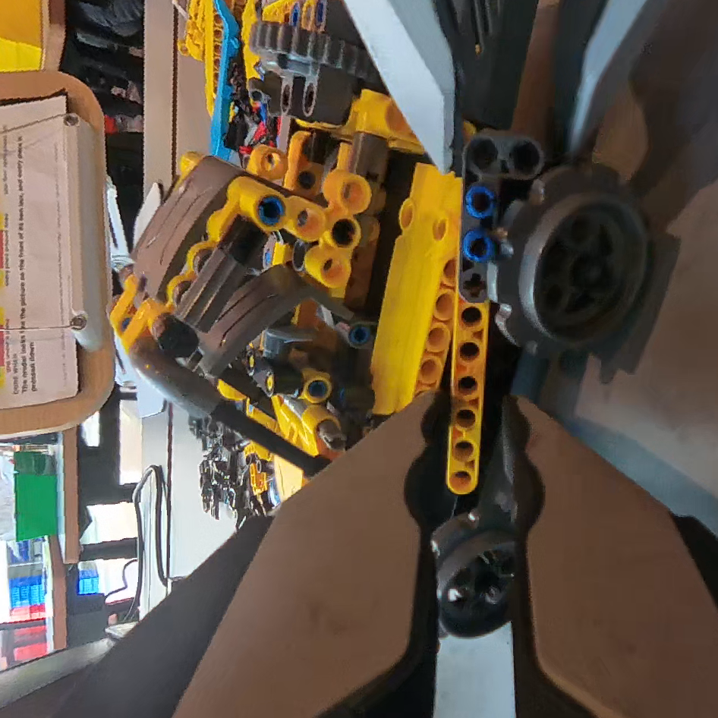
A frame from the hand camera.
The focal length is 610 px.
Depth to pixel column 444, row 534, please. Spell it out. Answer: fourteen centimetres
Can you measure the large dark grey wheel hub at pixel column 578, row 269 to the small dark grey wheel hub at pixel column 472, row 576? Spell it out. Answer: eight centimetres
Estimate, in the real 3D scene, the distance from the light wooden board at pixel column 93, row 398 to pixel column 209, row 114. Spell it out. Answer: twenty-four centimetres
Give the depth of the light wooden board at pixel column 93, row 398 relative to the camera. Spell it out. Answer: fifty-four centimetres
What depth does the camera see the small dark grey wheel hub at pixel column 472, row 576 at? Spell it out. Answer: fourteen centimetres
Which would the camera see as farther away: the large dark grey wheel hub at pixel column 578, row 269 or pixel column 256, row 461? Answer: pixel column 256, row 461
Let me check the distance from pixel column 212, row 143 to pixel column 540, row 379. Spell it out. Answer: thirty-seven centimetres
